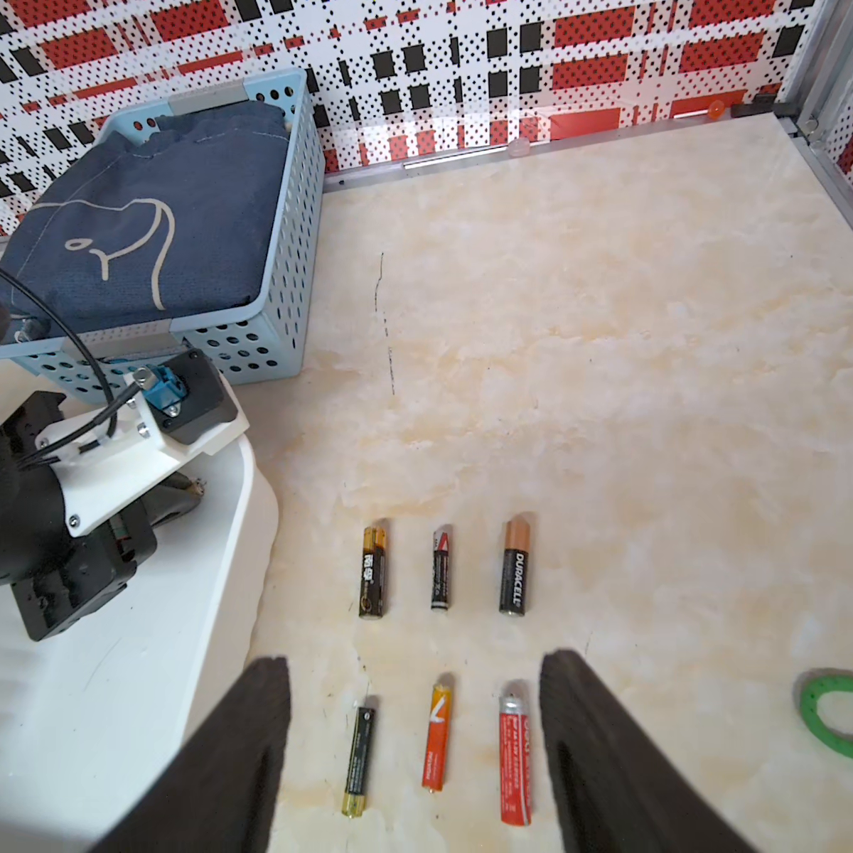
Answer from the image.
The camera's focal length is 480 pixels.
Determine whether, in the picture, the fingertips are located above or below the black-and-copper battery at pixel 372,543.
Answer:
In the picture, the fingertips are below the black-and-copper battery at pixel 372,543.
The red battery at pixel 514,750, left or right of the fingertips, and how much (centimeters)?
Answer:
My estimate is 5.1 cm to the right.
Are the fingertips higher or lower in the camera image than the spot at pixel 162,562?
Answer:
In the camera image, the fingertips appear lower than the spot at pixel 162,562.
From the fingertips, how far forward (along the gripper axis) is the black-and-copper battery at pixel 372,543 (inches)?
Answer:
6.6 in in the pointing direction.
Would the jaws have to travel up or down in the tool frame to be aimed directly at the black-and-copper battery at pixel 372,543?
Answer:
Move down.
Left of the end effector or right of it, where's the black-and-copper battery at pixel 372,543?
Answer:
Left for the black-and-copper battery at pixel 372,543.
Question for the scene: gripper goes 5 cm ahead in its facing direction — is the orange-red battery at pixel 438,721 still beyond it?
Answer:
Yes.
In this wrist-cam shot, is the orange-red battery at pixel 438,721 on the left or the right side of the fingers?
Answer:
My answer: right.
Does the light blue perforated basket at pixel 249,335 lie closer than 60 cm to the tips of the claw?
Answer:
Yes.
